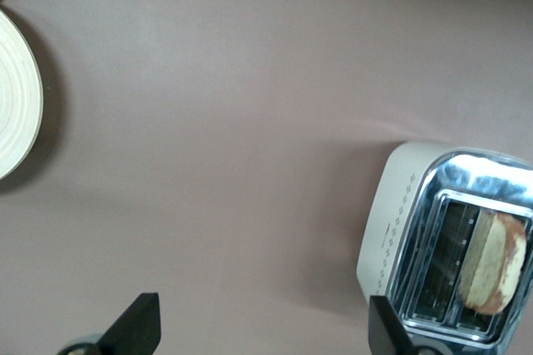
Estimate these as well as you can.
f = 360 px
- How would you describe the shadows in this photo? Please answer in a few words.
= Soft, diffuse shadows.
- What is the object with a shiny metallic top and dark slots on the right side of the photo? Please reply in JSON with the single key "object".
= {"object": "toaster"}
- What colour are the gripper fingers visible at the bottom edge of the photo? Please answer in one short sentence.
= The gripper fingers are black.
- How far forward, along the gripper's axis, is the bread at (x=495, y=260) from the tips of the jaws, in centimetres? Just the number.
= 18.8
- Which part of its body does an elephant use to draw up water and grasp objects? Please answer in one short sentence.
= An elephant uses its trunk.
